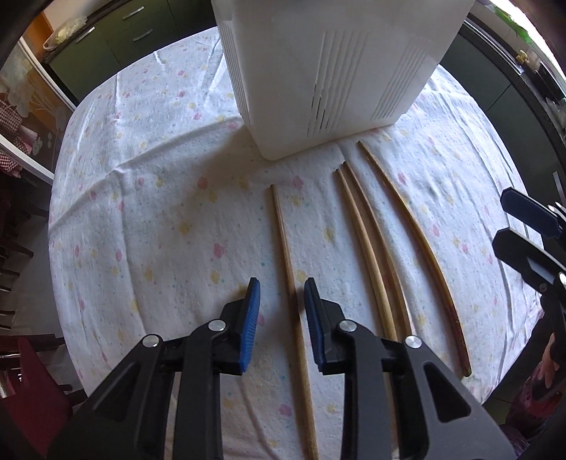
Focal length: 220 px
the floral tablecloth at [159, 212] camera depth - 14.0 centimeters
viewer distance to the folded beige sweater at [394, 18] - folded beige sweater not visible
